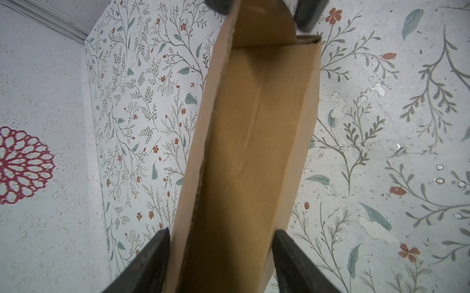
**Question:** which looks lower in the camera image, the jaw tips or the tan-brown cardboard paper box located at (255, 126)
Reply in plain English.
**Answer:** In the camera image, the jaw tips appear lower than the tan-brown cardboard paper box located at (255, 126).

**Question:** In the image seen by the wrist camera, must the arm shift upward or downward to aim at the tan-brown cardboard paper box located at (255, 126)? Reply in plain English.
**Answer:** In the picture, up.

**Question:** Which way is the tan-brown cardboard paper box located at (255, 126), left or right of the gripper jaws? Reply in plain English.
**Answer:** My answer: right.

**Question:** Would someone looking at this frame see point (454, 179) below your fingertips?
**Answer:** No.

